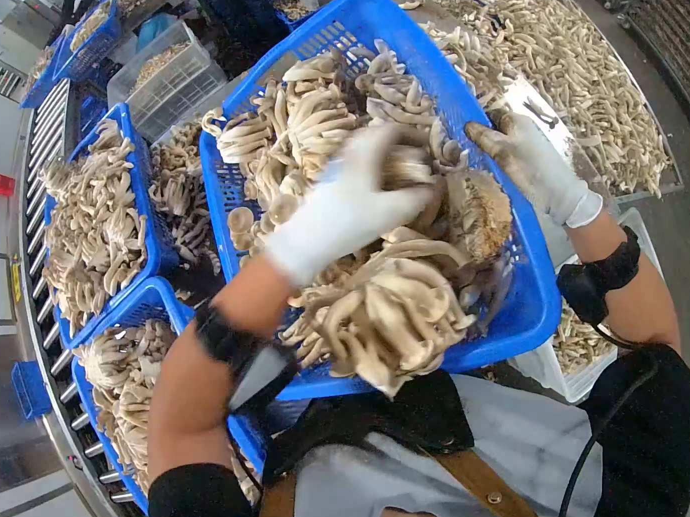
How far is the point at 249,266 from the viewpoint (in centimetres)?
23.1

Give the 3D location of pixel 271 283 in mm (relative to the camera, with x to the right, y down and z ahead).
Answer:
(-55, 18, 228)

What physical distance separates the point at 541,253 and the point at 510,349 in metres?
0.107

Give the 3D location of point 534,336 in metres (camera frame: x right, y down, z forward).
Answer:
(0.197, 0.079, 0.269)

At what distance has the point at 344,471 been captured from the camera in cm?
20.8

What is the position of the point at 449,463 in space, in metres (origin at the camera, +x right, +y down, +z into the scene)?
(0.078, 0.151, 0.181)

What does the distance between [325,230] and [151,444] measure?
0.241 meters

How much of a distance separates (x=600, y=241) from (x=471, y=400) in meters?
0.199

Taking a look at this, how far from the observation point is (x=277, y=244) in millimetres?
230

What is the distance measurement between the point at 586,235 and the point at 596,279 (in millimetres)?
46

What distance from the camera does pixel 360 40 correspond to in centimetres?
45.6

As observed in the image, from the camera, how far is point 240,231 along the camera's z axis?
1.188ft

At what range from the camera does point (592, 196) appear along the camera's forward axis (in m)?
0.214

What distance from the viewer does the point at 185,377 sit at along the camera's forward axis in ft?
0.708

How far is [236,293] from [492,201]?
0.817 ft

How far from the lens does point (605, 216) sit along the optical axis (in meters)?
0.213

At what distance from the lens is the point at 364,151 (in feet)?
0.753
